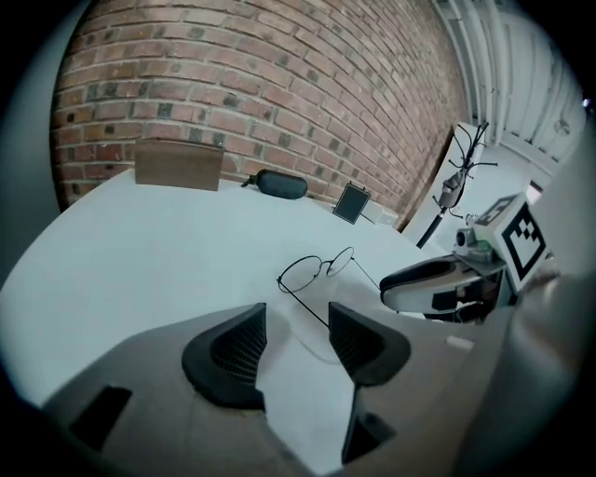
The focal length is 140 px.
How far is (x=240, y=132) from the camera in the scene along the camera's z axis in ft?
1.092

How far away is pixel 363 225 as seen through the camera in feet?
1.709

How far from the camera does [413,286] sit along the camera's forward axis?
0.373 ft

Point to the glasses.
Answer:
[317, 271]

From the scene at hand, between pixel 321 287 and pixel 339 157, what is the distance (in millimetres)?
528

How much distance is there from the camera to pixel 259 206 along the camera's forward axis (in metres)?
0.319

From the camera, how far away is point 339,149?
1.625 feet

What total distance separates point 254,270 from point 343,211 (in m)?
0.386

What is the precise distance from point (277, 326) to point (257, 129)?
468mm

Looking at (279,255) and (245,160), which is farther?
(245,160)

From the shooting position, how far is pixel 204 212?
219 millimetres

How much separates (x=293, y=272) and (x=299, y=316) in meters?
0.063

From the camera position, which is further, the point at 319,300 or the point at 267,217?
the point at 267,217

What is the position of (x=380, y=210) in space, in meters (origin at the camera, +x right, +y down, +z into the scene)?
(0.385, -0.119, 0.602)

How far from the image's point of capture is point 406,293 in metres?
0.116

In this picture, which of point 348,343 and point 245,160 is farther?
point 245,160

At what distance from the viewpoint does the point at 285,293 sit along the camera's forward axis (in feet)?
0.519

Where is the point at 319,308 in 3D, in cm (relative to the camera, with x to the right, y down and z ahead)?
(2.6, 8.9, 15.7)
